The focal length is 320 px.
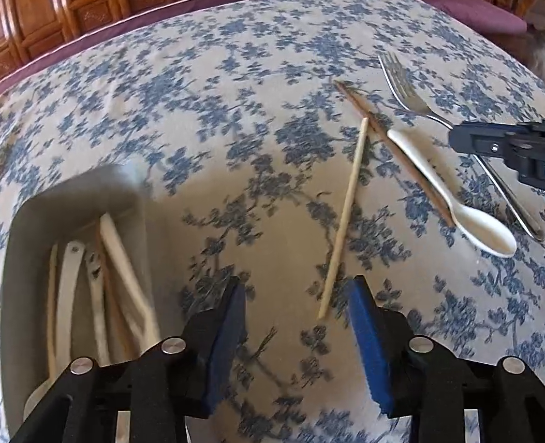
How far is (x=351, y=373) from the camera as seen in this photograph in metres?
0.17

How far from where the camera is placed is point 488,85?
1.046ft

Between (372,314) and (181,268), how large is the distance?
0.510 ft

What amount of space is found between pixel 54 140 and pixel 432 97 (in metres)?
0.46

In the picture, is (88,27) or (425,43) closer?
(425,43)

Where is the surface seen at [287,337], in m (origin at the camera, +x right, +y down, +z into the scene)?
(0.008, 0.070, 0.184)

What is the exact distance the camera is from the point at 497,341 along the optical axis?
16.1cm

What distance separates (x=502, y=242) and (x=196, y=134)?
0.28m

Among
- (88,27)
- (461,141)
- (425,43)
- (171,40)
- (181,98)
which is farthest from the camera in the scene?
(88,27)

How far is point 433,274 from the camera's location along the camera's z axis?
0.639 ft

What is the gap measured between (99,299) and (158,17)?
1.00m

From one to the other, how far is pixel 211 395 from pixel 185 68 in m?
0.41

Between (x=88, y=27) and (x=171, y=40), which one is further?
(x=88, y=27)

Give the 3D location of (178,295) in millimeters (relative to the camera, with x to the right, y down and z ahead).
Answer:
(-63, 50, 204)

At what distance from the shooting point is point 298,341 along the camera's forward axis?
7.17 inches

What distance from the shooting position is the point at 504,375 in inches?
2.29

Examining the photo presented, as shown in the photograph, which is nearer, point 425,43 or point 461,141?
point 461,141

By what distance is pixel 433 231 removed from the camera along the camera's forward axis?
8.39 inches

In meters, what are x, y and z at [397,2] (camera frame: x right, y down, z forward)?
(0.249, -0.450, 0.504)

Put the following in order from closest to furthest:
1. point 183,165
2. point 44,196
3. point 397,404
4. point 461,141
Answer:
1. point 397,404
2. point 461,141
3. point 44,196
4. point 183,165

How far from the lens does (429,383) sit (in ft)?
0.20

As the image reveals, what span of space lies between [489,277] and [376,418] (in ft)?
0.41

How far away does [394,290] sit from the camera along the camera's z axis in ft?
0.63
